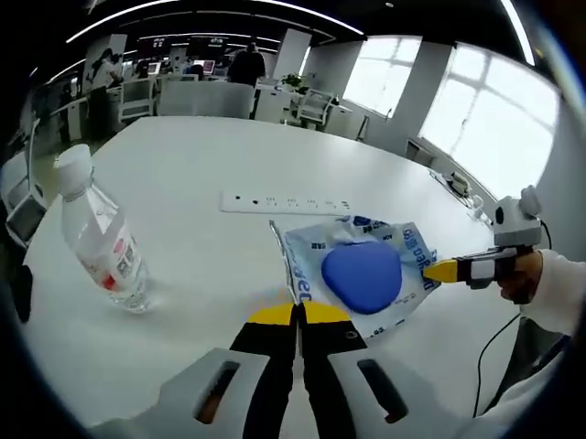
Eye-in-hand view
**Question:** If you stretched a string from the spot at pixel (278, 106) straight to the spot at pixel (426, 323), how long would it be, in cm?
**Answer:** about 303.7 cm

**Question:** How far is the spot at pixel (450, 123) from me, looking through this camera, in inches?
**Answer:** about 66.9 in

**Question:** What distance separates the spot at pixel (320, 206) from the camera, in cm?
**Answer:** about 38.7 cm

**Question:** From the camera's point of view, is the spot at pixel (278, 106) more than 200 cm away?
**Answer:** yes

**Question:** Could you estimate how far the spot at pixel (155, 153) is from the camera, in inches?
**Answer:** about 14.6 in

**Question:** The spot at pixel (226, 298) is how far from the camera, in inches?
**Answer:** about 7.7 in

